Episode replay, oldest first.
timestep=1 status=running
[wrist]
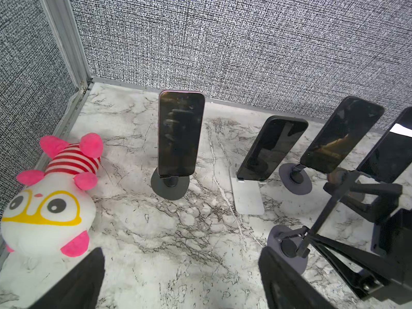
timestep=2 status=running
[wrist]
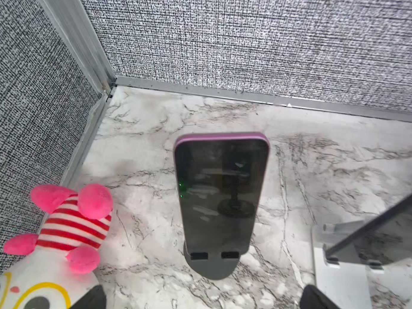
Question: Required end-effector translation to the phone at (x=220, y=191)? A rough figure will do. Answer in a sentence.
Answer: The displacement from the fingertips to the phone at (x=220, y=191) in the end-effector frame is 0.02 m right, 0.01 m up and 0.09 m forward.

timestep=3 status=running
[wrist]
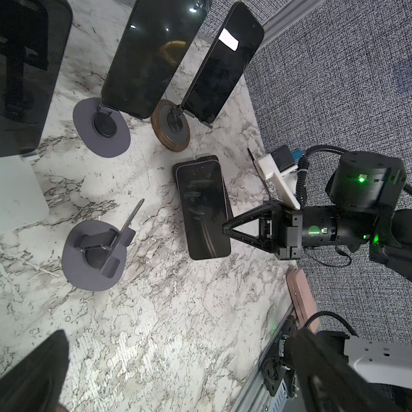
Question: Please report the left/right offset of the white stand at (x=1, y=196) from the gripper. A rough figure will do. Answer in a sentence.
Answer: In the left-right direction, the white stand at (x=1, y=196) is displaced from the claw by 0.18 m left.

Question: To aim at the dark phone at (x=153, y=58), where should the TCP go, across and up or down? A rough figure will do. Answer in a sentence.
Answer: For the TCP to aim directly at the dark phone at (x=153, y=58), the required in-plane correction is 0.03 m left and 0.11 m up.

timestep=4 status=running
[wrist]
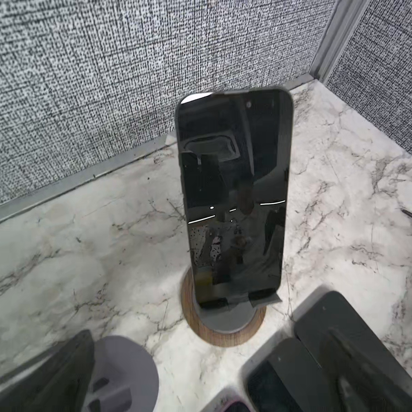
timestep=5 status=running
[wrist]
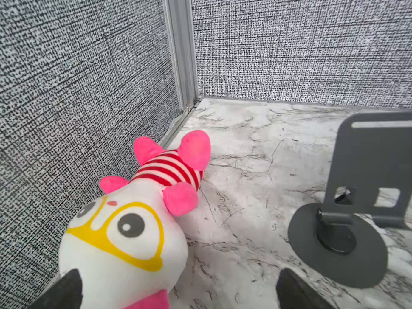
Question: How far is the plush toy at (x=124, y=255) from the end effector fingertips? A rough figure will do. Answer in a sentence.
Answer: Right now, the plush toy at (x=124, y=255) is 0.07 m from the gripper tips.

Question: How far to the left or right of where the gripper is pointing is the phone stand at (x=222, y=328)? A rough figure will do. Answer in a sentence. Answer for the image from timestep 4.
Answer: Measured left/right from the fingertips, the phone stand at (x=222, y=328) sits 0.02 m right.

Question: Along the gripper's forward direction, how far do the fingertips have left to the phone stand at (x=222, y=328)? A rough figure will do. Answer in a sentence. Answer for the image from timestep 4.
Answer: Looking down the gripper's axis, the fingertips are behind the phone stand at (x=222, y=328) by 0.10 m.

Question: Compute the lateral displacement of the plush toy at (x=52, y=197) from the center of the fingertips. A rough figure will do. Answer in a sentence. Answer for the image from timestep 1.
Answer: With respect to the gripper tips, the lateral displacement of the plush toy at (x=52, y=197) is 0.19 m left.

